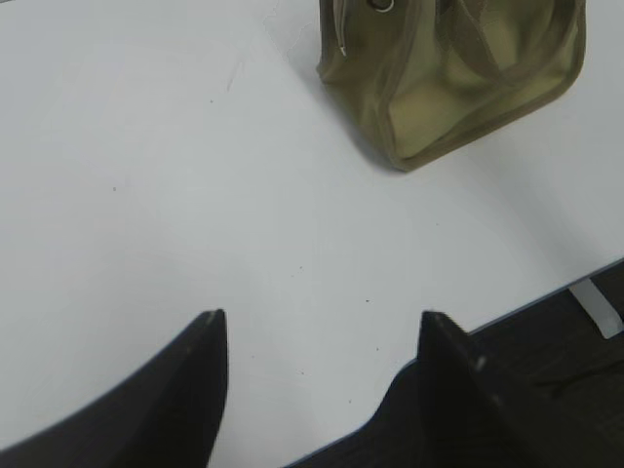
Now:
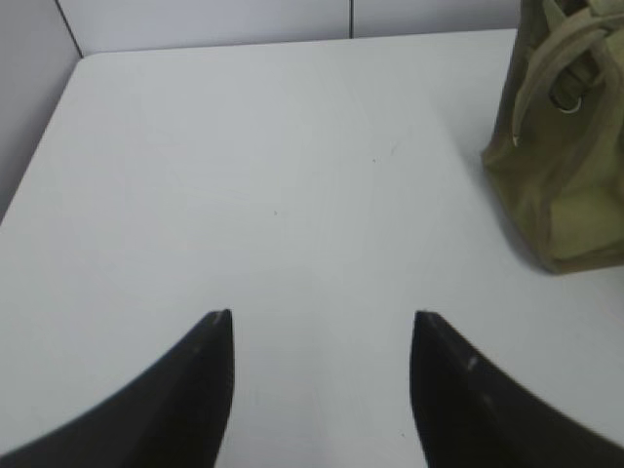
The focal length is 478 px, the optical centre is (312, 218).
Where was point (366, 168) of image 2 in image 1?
[205, 110]
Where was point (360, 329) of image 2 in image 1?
[242, 281]
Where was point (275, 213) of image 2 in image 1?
[117, 185]
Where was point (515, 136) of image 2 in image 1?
[341, 45]
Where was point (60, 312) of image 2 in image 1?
out of view
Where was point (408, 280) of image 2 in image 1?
[277, 218]
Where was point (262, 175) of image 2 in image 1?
[89, 145]
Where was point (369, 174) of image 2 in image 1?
[209, 116]
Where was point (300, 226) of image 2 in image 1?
[150, 193]
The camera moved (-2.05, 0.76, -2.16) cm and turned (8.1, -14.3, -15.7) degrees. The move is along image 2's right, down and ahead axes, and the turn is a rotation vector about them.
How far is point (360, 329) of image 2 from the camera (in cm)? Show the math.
Match in image 1: (242, 281)
Lens distortion: small
With the camera's turn undone = (242, 281) rotated by (-8.1, 14.3, 15.7) degrees = (336, 345)
Disparity in x = 336 − 360 = -24 px
Pixels from centre = 336 − 312 = 24 px
Depth = (focal length × move right − pixels from centre × move ahead) / disparity = (478 × (-2.05) − 24 × (-2.16)) / (-24) = (-979.9 − (-51.84)) / (-24) = -928.06 / (-24) = 38.7 cm
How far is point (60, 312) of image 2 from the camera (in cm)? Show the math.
Match in image 1: out of view, so can't triangulate
Depth ≈ 41.9 cm
